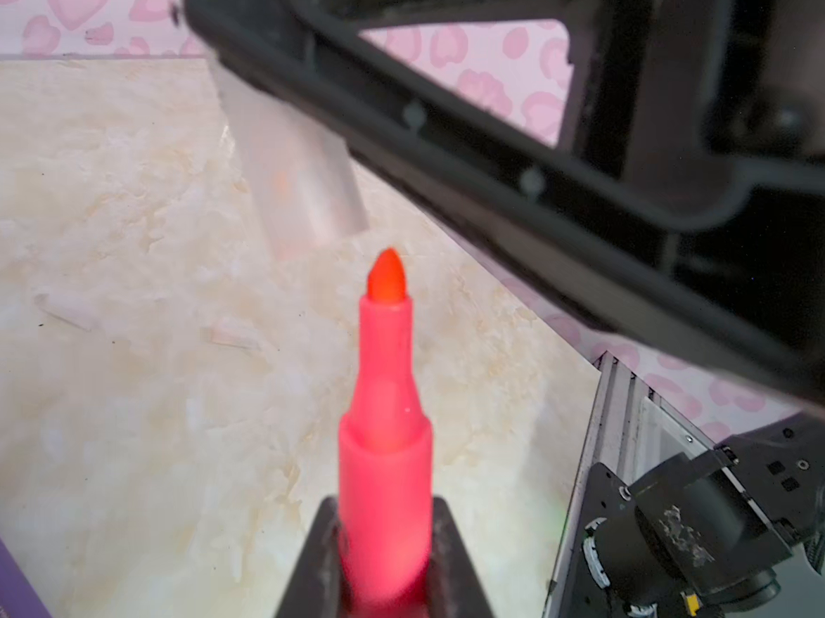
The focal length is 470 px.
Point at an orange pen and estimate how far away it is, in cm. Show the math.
Position in the image: (377, 543)
Opposite edges: (340, 462), (432, 462)
Apparent span = 432 - 340 = 92 px
True span ~ 1.3 cm
Depth = focal length * true span / apparent span = 470 * 1.3 / 92 = 6.6 cm
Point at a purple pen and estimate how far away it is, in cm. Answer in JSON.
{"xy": [20, 614], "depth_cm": 22.5}
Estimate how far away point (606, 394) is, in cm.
60.3
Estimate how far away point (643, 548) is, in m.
0.36
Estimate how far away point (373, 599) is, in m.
0.07
